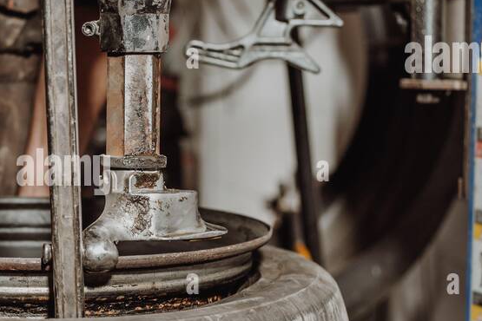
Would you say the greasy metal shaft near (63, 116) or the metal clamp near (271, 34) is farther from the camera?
the metal clamp
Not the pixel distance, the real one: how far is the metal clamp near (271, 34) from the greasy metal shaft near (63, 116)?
1.6 ft
